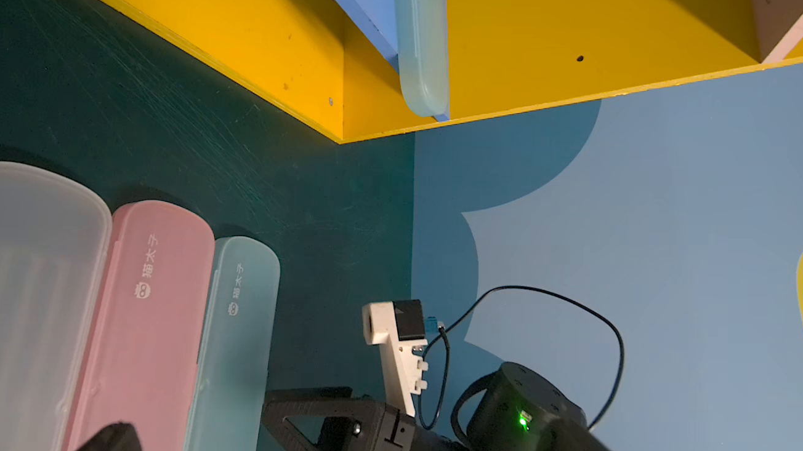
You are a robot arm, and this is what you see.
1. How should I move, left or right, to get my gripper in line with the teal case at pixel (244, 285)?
Left.
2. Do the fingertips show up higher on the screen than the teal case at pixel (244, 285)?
No.
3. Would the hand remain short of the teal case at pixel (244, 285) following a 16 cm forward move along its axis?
Yes.
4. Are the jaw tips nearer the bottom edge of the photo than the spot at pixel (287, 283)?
Yes.
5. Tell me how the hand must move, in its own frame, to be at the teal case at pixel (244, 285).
Left: 8.1 cm, down: 12.5 cm and forward: 20.4 cm.
